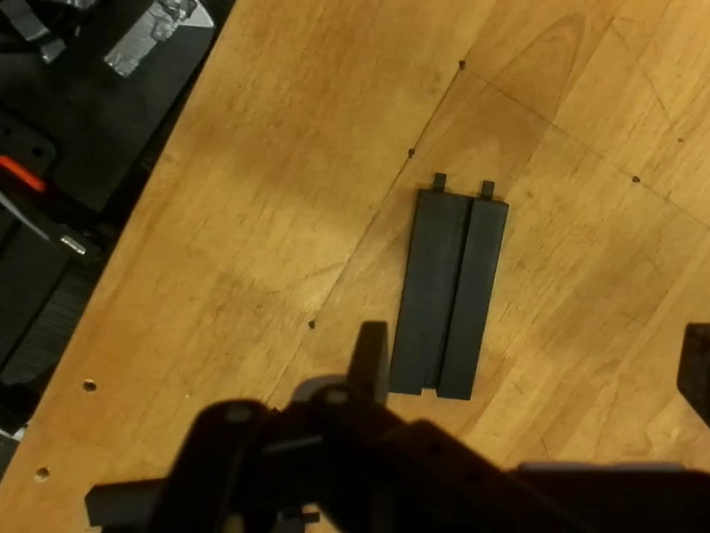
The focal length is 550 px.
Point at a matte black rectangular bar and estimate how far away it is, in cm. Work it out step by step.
Location: (442, 211)
Edges: (407, 393), (446, 193)
Apparent span = sqrt((446 - 407)**2 + (393 - 193)**2) = 204 px
Actual span ~ 15.5 cm
Distance = focal length * actual span / apparent span = 550 * 15.5 / 204 = 41.8 cm
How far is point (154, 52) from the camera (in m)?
0.423
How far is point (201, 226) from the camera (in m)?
0.382
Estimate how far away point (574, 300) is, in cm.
42.6
